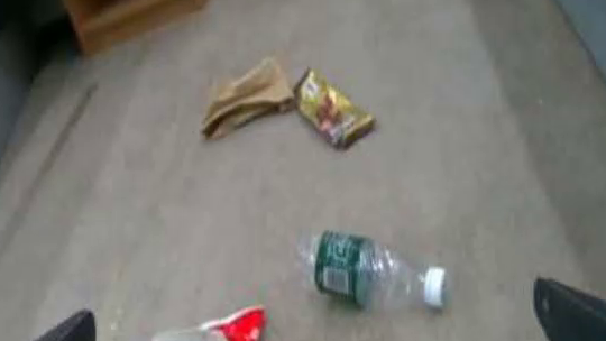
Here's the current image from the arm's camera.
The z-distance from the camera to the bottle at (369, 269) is 642mm.
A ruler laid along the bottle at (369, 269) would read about 176mm.
